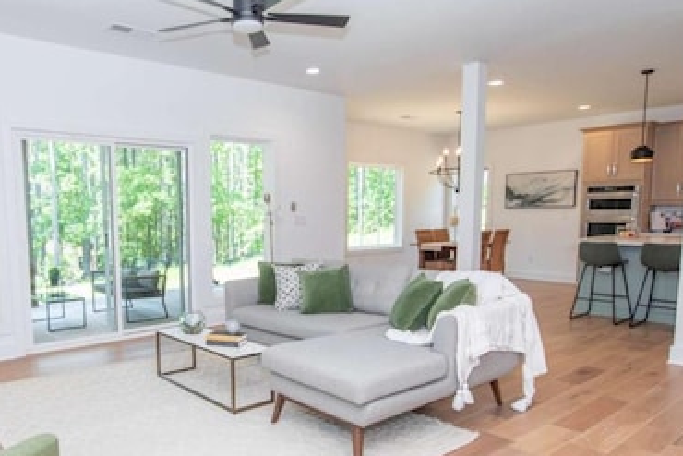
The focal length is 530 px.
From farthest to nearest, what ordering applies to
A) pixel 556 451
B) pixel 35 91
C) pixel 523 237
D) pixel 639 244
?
pixel 523 237 → pixel 639 244 → pixel 35 91 → pixel 556 451

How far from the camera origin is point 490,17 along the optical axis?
4.41 metres

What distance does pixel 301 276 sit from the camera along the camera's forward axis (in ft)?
14.1

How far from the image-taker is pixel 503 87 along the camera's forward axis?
697 centimetres

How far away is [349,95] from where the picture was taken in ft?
23.4

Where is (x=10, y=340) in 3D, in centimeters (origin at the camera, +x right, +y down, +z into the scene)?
(-292, 99, 420)

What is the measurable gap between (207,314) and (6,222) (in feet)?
7.48

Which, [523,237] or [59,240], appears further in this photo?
[523,237]

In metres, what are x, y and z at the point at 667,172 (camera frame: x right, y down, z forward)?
(4.47, -0.74, 8.23)

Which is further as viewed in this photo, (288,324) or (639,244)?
(639,244)

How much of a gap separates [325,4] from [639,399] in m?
3.47

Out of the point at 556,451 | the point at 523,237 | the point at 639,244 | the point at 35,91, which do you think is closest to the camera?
the point at 556,451

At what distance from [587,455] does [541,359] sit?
0.76 meters

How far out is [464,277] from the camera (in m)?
3.61

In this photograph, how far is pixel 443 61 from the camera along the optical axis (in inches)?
223

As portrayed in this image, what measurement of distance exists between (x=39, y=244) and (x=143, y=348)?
135 centimetres

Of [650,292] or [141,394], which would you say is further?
[650,292]

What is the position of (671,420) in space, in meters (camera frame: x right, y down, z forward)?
(1.95, 1.17, 3.45)

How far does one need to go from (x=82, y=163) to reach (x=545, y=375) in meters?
4.39

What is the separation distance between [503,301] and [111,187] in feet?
12.0

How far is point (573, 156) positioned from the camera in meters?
9.48

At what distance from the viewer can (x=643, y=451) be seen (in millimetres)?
2976

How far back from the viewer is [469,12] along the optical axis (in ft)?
14.0
